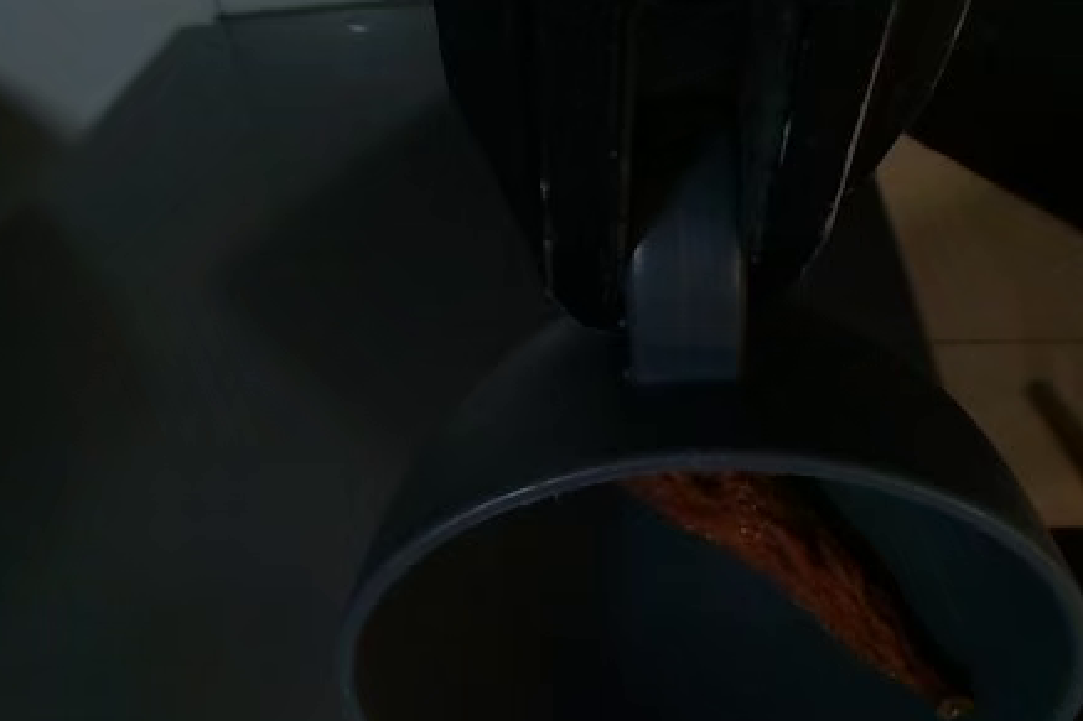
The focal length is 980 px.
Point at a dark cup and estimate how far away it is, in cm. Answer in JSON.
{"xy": [563, 665], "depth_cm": 16.1}
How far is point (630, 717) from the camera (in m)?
0.162
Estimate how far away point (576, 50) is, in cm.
6.5
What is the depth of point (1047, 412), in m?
1.041
